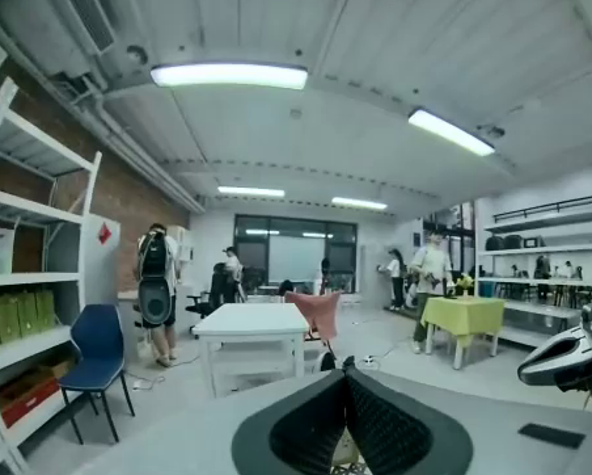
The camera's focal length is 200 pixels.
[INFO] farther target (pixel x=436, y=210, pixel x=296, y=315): pixel x=436, y=210
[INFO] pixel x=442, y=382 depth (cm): 122
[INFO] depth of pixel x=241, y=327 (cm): 97
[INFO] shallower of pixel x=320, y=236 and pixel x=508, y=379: pixel x=508, y=379
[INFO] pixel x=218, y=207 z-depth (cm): 505
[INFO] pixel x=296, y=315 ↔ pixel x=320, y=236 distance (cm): 412
